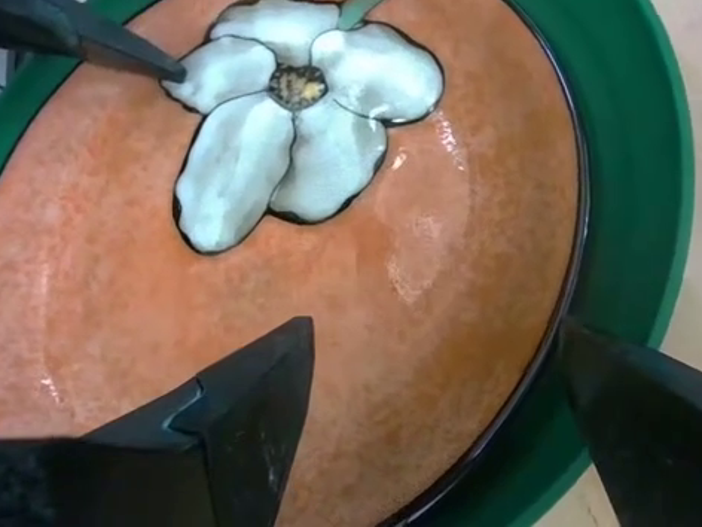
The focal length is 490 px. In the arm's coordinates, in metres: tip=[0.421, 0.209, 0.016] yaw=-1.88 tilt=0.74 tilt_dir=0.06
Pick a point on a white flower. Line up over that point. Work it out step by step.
White flower: pixel (299, 85)
Where the gripper would land: (476, 351)
Offset right in the picture ≈ -0.059 m
Offset up in the picture ≈ 0.096 m
Picture right, in the arm's axes = (cos(yaw), sin(yaw)) = (cos(-1.88), sin(-1.88)) = (-0.304, -0.953)
Picture up, in the arm's axes = (-sin(yaw), cos(yaw)) = (0.953, -0.304)
Move = offset right * picture right + offset up * picture up = -0.059 * (-0.304, -0.953) + 0.096 * (0.953, -0.304) = (0.109, 0.027) m
New position = tip + move = (0.421, 0.209) + (0.109, 0.027) = (0.530, 0.236) m
Distance to move = sqrt(0.109^2 + 0.027^2) = 0.112 m
Lined up before moving (within 0.02 m)? 0.112 >= 0.02, so no
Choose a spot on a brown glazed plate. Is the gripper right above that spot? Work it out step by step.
Brown glazed plate: pixel (336, 183)
Where the gripper would land: (476, 351)
Offset right in the picture ≈ -0.044 m
Offset up in the picture ≈ 0.055 m
Picture right, in the arm's axes = (cos(yaw), sin(yaw)) = (cos(-1.88), sin(-1.88)) = (-0.304, -0.953)
Picture up, in the arm's axes = (-sin(yaw), cos(yaw)) = (0.953, -0.304)
Move = offset right * picture right + offset up * picture up = -0.044 * (-0.304, -0.953) + 0.055 * (0.953, -0.304) = (0.066, 0.025) m
New position = tip + move = (0.421, 0.209) + (0.066, 0.025) = (0.487, 0.234) m
Distance to move = sqrt(0.066^2 + 0.025^2) = 0.071 m
Lined up (within 0.02 m)? 0.071 >= 0.02, so no
